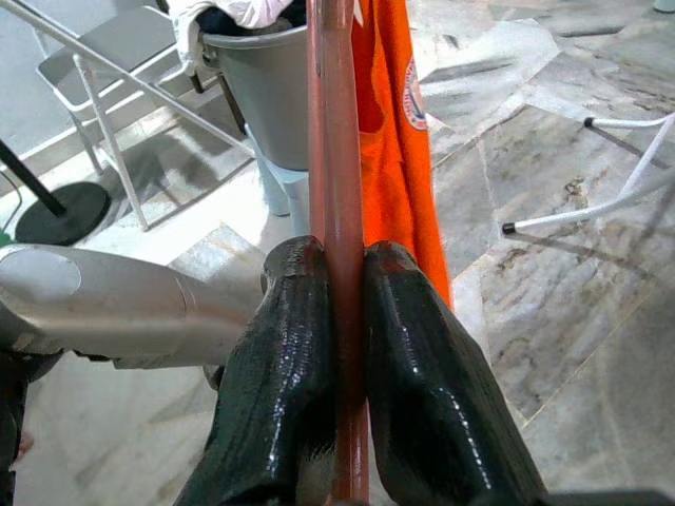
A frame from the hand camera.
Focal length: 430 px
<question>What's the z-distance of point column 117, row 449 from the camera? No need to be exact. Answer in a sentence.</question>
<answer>I'd estimate 34 inches.</answer>
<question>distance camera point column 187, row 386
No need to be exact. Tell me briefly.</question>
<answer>Maybe 37 inches.</answer>
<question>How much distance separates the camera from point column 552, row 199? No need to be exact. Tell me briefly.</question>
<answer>Around 42 inches.</answer>
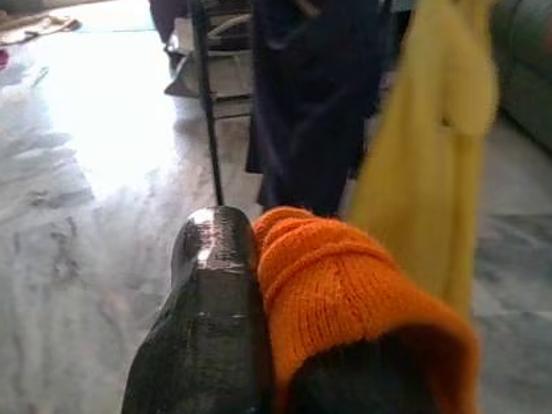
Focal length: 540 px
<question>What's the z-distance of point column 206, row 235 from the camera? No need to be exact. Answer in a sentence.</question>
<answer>I'd estimate 3 inches.</answer>
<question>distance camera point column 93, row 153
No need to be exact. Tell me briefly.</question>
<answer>Maybe 62 inches.</answer>
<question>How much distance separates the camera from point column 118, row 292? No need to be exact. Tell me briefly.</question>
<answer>Around 44 inches.</answer>
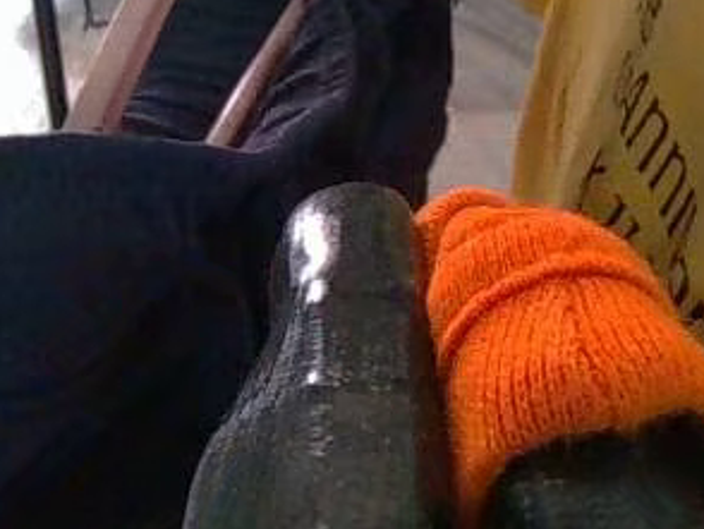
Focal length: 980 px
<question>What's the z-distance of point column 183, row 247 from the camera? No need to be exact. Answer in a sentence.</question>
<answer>I'd estimate 6 inches.</answer>
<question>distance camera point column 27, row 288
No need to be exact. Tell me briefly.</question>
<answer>Maybe 6 inches.</answer>
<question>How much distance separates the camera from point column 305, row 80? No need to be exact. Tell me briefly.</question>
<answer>Around 8 inches.</answer>
